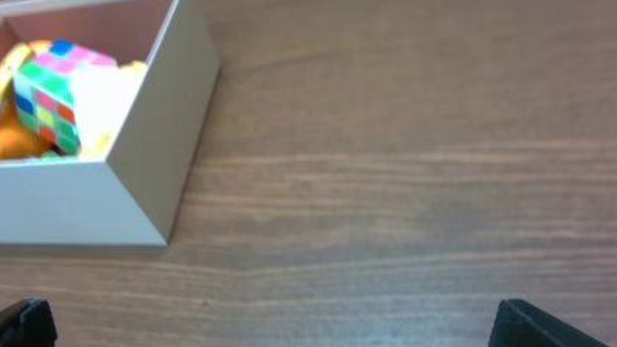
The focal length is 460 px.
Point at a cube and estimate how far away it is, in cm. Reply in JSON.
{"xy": [44, 101], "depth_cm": 32.6}
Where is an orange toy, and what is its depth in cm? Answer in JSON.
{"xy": [9, 142], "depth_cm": 33.6}
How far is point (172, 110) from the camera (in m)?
0.32
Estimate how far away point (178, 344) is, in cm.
26.2
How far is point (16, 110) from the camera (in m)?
0.35
